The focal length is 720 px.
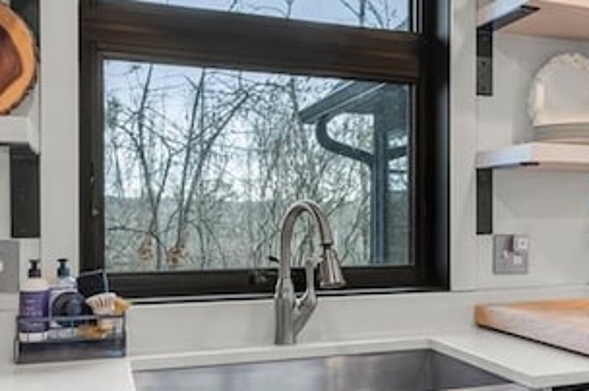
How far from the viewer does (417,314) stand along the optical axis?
2.07m

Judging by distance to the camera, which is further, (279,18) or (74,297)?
(279,18)

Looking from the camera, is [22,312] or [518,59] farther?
[518,59]

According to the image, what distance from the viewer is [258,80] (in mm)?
2117

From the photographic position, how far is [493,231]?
7.10ft

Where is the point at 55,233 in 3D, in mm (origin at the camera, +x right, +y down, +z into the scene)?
(-568, 95, 1830)

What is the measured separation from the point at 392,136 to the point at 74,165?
0.92 meters

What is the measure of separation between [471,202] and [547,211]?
0.28 m

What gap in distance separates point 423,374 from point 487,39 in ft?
3.36

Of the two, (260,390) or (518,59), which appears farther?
(518,59)

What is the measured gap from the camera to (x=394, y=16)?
2.25m

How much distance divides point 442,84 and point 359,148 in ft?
1.05

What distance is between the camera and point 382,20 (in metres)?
2.23

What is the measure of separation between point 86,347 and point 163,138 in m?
0.61

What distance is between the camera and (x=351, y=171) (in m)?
2.19

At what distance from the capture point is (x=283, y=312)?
1893 millimetres

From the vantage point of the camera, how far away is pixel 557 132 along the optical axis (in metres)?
2.02

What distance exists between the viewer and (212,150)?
2075 millimetres

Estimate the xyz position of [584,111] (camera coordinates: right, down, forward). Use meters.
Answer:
(0.92, -0.27, 2.23)

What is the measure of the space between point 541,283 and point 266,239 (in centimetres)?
87

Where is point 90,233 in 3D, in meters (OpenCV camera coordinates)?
(-0.51, 0.10, 1.92)
